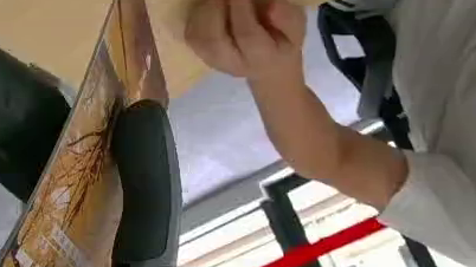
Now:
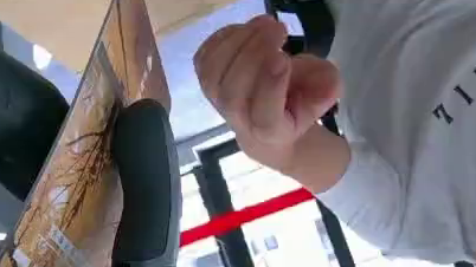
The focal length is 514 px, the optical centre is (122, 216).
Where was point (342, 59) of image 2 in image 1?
[406, 71]
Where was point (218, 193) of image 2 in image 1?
[290, 226]
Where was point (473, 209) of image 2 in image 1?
out of view
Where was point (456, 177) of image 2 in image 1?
out of view
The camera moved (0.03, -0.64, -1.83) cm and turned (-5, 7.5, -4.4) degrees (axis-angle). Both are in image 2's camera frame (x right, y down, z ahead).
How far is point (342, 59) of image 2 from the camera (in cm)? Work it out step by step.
In image 1: (406, 71)
Lens distortion: small
Corrected for the turn = (406, 71) rotated by (5, -7.5, 4.4) degrees = (341, 51)
Disparity in y = 51 − 59 = -8 px, too small to triangulate
Depth ≈ 84.1 cm
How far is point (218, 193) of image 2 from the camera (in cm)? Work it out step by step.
In image 1: (290, 226)
Lens distortion: small
Corrected for the turn = (290, 226) rotated by (5, -7.5, 4.4) degrees = (219, 191)
Disparity in y = 191 − 193 = -2 px, too small to triangulate
Depth ≈ 323.8 cm
